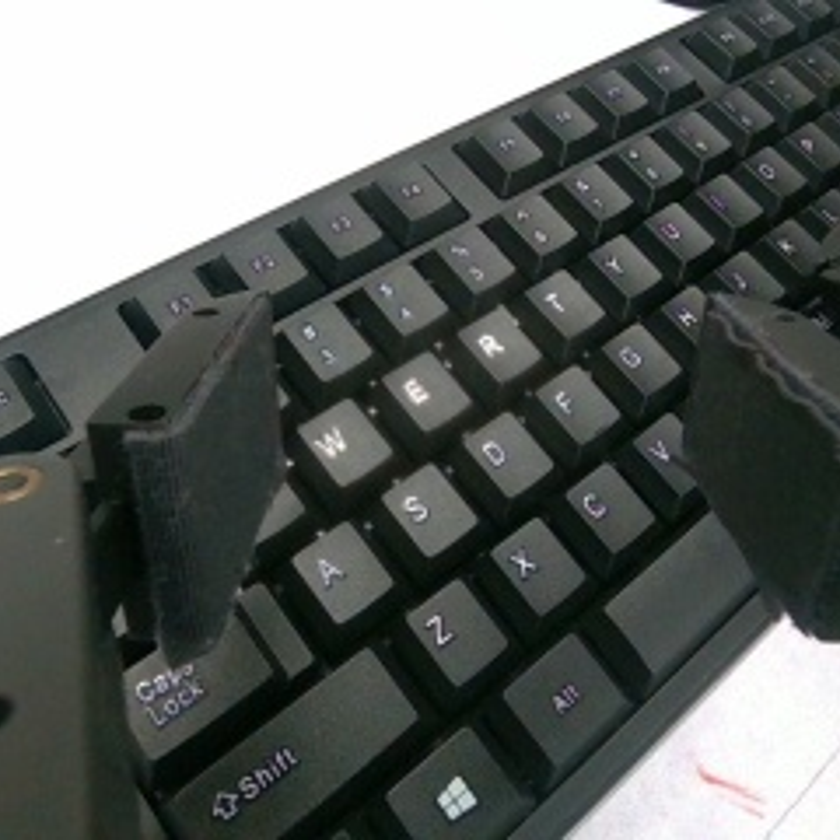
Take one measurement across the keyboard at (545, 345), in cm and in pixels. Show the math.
Physical size ≈ 13.3 cm
Edge pixels: (447, 133), (705, 692)
Apparent size = √((705 − 447)² + (692 − 133)²) = 616 px
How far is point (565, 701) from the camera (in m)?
0.125
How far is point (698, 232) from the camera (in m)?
0.176
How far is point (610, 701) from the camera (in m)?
0.127
